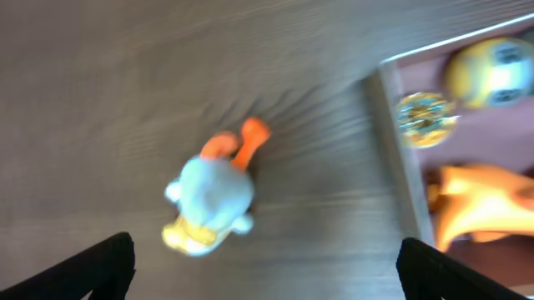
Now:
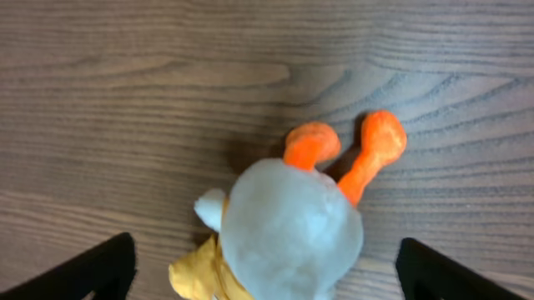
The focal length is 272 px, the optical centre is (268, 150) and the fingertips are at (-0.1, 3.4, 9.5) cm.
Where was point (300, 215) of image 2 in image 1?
[206, 181]
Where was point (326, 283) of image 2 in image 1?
[229, 206]
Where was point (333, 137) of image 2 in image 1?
[231, 137]
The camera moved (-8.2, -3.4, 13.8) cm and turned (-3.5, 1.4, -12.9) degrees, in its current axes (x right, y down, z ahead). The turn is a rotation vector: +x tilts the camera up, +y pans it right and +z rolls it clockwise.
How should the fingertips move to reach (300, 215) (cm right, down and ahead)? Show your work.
Same point in image 1: (206, 181)
Lens distortion: small
Without the rotation = (206, 181) rotated by (3.5, -1.4, 12.9) degrees = (196, 149)
Parallax in x = 196 - 300 = -104 px
Pixels from centre = 196 - 268 = -72 px
Depth = (focal length * move right - pixels from centre * move ahead) / parallax = (272 * (-8.2) - (-72) * 13.8) / (-104) = (-2230.4 - (-993.6)) / (-104) = -1236.8 / (-104) = 11.9 cm
Right of the camera = (x - centre x) * depth / focal length = (300 - 268) * 11.9 / 272 = 1.4 cm
Down from the camera = (y - centre y) * depth / focal length = (215 - 150) * 11.9 / 272 = 2.8 cm
From the fingertips = (right, down, depth) - fingertips = (1.4, 2.8, 11.9) - (-0.1, 3.4, 9.5) = (1.5, -0.6, 2.4) cm
Between the fingers? no
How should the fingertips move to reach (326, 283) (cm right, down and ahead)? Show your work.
Same point in image 1: (229, 206)
Lens distortion: small
Without the rotation = (229, 206) rotated by (3.5, -1.4, 12.9) degrees = (213, 178)
Parallax in x = 213 - 326 = -113 px
Pixels from centre = 213 - 268 = -55 px
Depth = (focal length * move right - pixels from centre * move ahead) / parallax = (272 * (-8.2) - (-55) * 13.8) / (-113) = (-2230.4 - (-759)) / (-113) = -1471.4 / (-113) = 13.0 cm
Right of the camera = (x - centre x) * depth / focal length = (326 - 268) * 13.0 / 272 = 2.8 cm
Down from the camera = (y - centre y) * depth / focal length = (283 - 150) * 13.0 / 272 = 6.4 cm
From the fingertips = (right, down, depth) - fingertips = (2.8, 6.4, 13.0) - (-0.1, 3.4, 9.5) = (2.9, 3.0, 3.5) cm
Between the fingers? no
